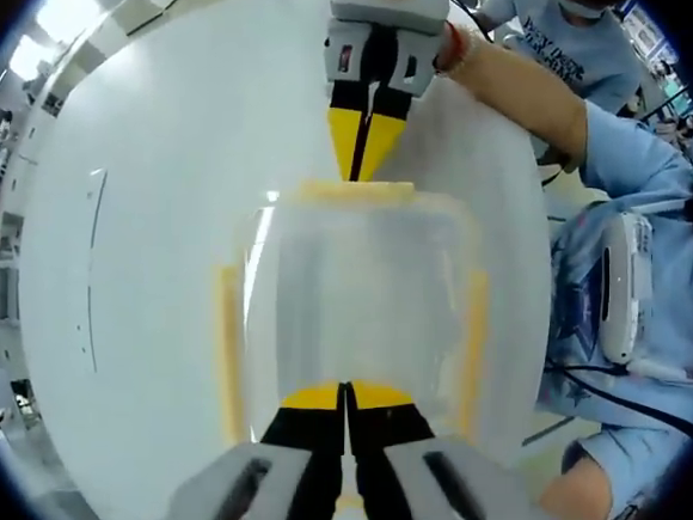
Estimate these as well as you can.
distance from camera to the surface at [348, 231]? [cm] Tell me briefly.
20.6 centimetres or so.

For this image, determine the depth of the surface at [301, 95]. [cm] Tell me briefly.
22.3 centimetres, roughly.

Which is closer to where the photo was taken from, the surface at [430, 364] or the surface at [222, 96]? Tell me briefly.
The nearer one is the surface at [430, 364].

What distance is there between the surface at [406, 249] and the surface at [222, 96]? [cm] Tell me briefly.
That's roughly 27.1 centimetres.

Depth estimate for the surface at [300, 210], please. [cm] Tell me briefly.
Roughly 20.8 centimetres.

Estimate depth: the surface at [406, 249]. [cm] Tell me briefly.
20.3 centimetres.

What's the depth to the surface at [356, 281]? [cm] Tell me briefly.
The depth is 20.1 centimetres.

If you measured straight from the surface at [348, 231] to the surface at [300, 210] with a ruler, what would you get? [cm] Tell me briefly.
The distance is about 4.4 centimetres.

